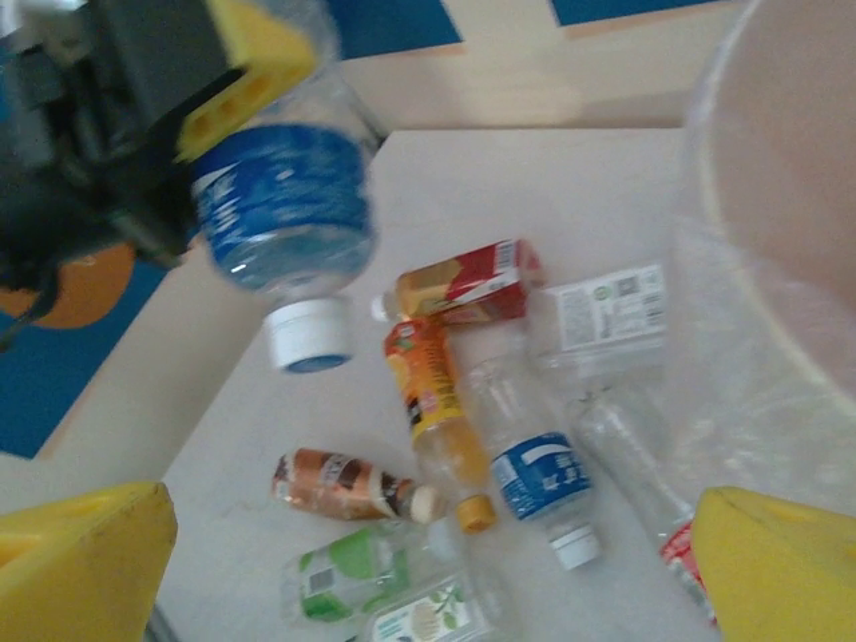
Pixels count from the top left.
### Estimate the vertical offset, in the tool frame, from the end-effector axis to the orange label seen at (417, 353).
7 in down.

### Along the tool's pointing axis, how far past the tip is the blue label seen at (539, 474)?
8 in.

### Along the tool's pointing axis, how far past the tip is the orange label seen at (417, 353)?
14 in.

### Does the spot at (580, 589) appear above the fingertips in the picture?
No.

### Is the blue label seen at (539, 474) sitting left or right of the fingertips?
Right.

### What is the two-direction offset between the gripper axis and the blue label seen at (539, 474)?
3 in right, 8 in down.

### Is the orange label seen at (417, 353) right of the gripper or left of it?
Left.

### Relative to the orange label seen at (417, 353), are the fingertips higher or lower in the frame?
Lower.

